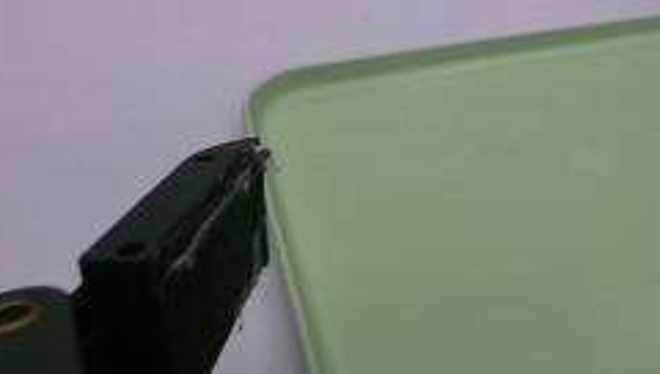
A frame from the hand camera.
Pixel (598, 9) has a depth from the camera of 38.4 centimeters.
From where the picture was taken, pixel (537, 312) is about 21.2 centimeters away.
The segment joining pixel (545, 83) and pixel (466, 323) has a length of 16.5 centimeters.
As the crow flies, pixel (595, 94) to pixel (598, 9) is 11.5 centimeters.
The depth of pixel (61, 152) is 29.1 centimeters.
